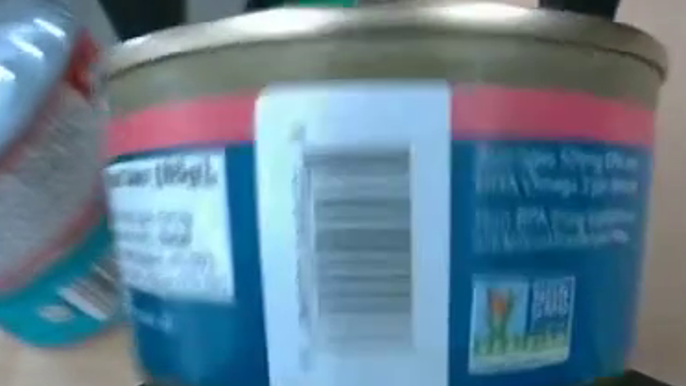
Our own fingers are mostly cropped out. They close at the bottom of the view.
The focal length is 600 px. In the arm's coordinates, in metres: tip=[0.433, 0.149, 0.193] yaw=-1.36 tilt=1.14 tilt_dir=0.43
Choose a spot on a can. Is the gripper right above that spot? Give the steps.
Can: at (375, 239)
Going straight down, the gripper lands at: (389, 375)
Error right in the image ≈ 0.016 m (measured in the arm's xy plane; from this camera angle, the point appears left of the landing spot)
Error up in the image ≈ -0.015 m (measured in the arm's xy plane; from this camera angle, the point appears above the landing spot)
Image right, in the arm's axes = (cos(yaw), sin(yaw)) = (cos(-1.36), sin(-1.36)) = (0.209, -0.978)
Image up, in the arm's axes = (-sin(yaw), cos(yaw)) = (0.978, 0.209)
Move = error right × image right + error up × image up = 0.016 × (0.209, -0.978) + (-0.015) × (0.978, 0.209) = (-0.011, -0.019) m
New position = tip + move = (0.433, 0.149) + (-0.011, -0.019) = (0.422, 0.130) m
Distance to move = √((-0.011)² + (-0.019)²) = 0.022 m
Lined up (within 0.02 m)? 0.022 ≥ 0.02, so no
